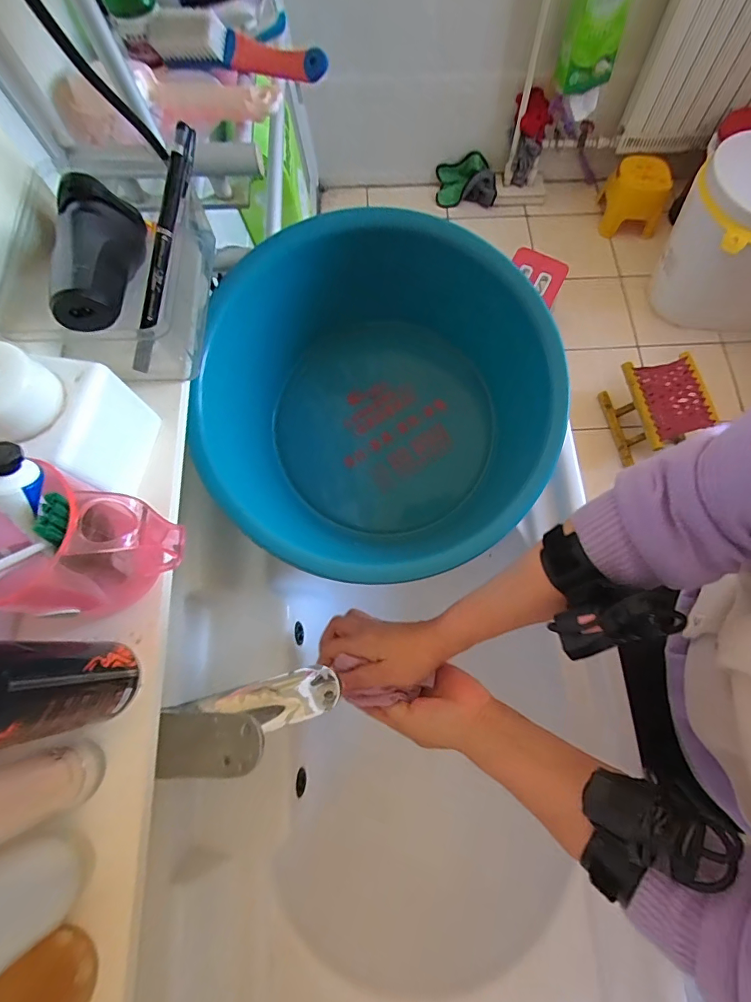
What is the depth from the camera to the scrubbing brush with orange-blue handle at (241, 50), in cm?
36.9
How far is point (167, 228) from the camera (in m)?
0.290
